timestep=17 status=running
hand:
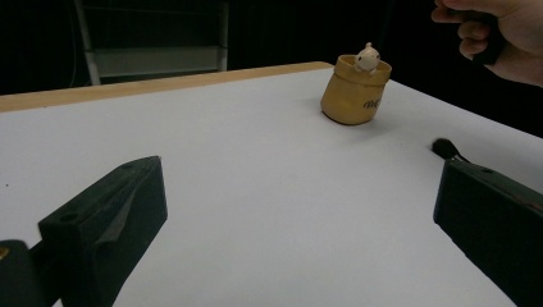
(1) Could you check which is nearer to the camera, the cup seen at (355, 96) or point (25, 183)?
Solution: point (25, 183)
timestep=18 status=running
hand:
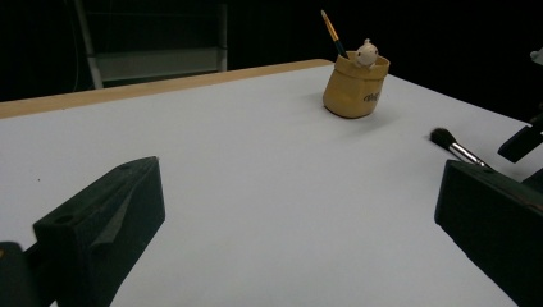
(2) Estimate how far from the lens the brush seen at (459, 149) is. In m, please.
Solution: 0.342
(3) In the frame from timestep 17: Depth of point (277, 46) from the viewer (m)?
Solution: 1.759
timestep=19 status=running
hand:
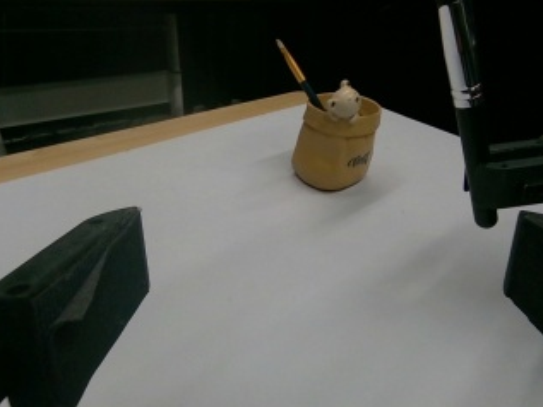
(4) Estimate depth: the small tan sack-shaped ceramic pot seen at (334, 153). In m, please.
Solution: 0.347
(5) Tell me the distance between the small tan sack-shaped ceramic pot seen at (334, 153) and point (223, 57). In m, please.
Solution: 1.692
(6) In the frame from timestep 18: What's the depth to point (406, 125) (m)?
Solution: 0.409
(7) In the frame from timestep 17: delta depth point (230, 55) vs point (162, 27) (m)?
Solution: 0.269
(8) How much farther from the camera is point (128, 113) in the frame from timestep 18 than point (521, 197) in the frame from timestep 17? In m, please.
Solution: 0.283
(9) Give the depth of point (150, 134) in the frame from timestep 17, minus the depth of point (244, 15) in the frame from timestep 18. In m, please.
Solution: -1.465
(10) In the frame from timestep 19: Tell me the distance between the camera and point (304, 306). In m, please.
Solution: 0.251
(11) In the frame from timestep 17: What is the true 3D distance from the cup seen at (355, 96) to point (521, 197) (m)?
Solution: 0.309
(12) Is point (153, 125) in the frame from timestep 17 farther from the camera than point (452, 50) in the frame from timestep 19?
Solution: Yes
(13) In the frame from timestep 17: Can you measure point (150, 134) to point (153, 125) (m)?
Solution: 0.024
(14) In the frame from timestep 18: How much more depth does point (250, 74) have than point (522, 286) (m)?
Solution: 0.484
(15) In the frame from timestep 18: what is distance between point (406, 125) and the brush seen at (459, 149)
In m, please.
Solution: 0.084
